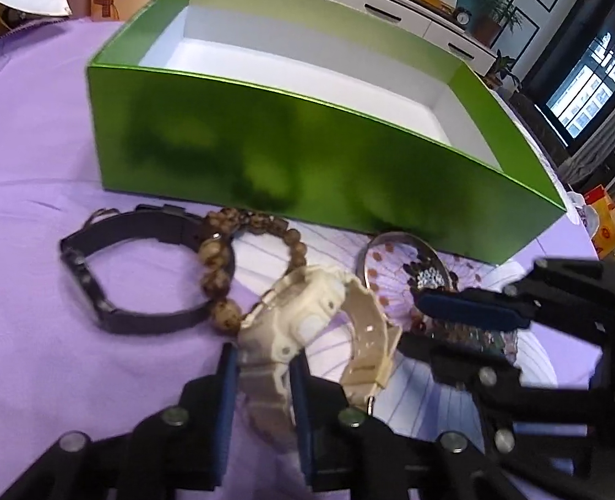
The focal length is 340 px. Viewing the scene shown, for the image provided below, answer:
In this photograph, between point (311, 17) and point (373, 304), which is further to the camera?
point (311, 17)

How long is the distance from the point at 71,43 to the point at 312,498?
14.86 inches

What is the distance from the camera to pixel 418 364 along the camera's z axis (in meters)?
0.16

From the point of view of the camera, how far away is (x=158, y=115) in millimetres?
118

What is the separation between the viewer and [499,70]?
79.60 inches

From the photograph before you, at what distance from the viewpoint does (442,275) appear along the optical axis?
20.4 cm

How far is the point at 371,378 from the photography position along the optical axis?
0.13 metres

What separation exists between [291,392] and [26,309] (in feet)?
0.38

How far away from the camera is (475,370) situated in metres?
0.12

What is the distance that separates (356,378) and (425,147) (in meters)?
0.10

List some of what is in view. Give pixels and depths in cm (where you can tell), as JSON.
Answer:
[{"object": "thin metal bangle", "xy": [399, 248]}, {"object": "black watch", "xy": [130, 275], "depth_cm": 13.2}, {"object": "green box", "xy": [306, 170], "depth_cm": 15.1}, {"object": "cream watch", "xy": [306, 314], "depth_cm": 10.5}]

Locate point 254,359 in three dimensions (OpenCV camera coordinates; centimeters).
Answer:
(-1.7, 3.6, 10.7)

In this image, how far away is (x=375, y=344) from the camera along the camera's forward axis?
146 millimetres

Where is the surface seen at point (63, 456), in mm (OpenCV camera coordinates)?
(-53, 46, 50)

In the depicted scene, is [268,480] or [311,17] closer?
[268,480]

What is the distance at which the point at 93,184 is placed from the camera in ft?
0.49

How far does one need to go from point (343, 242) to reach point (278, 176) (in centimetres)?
5.6

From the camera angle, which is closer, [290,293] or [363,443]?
[363,443]
